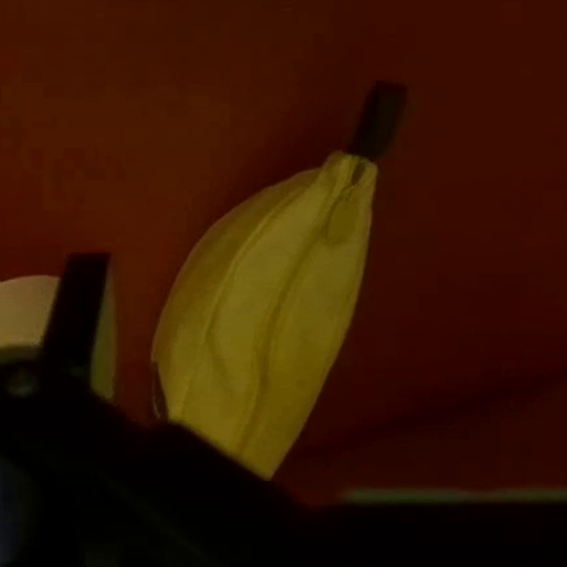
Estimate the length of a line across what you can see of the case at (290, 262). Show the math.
Actual size ≈ 7.8 cm
Edge pixels: (212, 226), (358, 294)
Apparent size = √((358 − 212)² + (294 − 226)²) = 161 px
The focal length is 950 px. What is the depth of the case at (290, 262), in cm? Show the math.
Depth = focal length × actual size ÷ apparent size = 950 × 7.8 ÷ 161 = 46.0 cm
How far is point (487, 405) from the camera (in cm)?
53.8
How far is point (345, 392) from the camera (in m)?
0.527
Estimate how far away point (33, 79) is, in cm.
47.3
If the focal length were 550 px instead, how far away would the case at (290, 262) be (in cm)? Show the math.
Depth = focal length × actual size ÷ apparent size = 550 × 7.8 ÷ 161 = 26.6 cm
